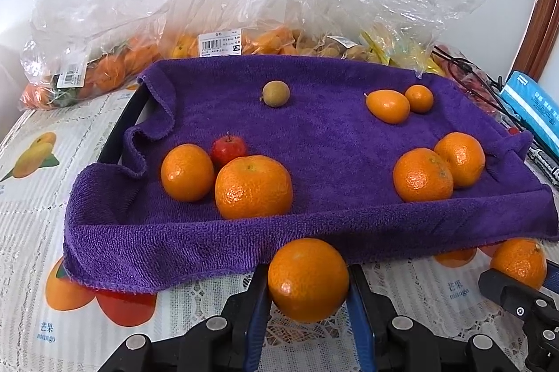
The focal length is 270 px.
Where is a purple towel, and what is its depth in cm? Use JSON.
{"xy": [312, 125], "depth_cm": 22.1}
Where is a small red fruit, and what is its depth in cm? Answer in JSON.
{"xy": [228, 149], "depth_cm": 16.1}
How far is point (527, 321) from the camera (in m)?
0.097
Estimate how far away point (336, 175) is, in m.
0.186
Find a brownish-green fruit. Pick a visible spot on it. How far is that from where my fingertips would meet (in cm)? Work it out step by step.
Where the fingertips would meet: at (307, 272), depth ≈ 13.1 cm
Brownish-green fruit: at (276, 94), depth ≈ 22.3 cm
Forward = object depth − fingertip depth = 22.3 − 13.1 = 9.2 cm
Right of the fingertips ≈ -2.8 cm
Down from the fingertips ≈ -12.8 cm
Total distance = √(forward² + right² + down²) = √(9.2² + (-2.8)² + (-12.8)²) = 16.0 cm
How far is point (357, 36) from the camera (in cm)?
32.0
